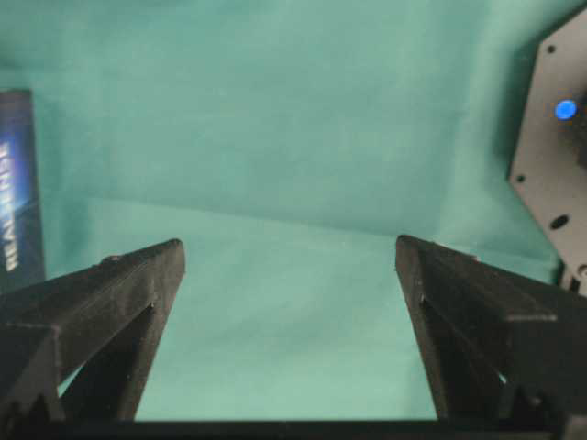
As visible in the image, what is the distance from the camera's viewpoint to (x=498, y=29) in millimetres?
371

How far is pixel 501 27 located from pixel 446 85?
0.047 meters

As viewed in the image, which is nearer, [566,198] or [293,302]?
[566,198]

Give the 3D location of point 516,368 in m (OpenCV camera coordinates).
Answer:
(0.035, 0.022, 0.093)

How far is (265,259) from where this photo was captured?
16.79 inches

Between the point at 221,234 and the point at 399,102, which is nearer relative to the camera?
the point at 399,102

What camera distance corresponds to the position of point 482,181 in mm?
398

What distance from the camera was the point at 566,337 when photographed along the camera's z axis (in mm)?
91

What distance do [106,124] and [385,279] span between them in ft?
0.726

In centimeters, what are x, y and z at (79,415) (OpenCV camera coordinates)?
(-4.1, 3.7, 11.5)

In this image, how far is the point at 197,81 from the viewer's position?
39.4 cm

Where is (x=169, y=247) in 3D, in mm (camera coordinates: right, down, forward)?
(-30, 5, 148)

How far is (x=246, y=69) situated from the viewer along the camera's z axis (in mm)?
389

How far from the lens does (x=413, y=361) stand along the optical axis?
440 mm

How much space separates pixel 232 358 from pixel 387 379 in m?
0.117

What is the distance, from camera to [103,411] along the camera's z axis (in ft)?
0.383

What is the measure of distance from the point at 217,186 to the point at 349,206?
9.2 cm

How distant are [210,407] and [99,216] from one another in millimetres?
170

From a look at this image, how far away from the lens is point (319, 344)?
443mm

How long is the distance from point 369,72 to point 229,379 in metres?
0.248

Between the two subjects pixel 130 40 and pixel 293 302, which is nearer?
pixel 130 40
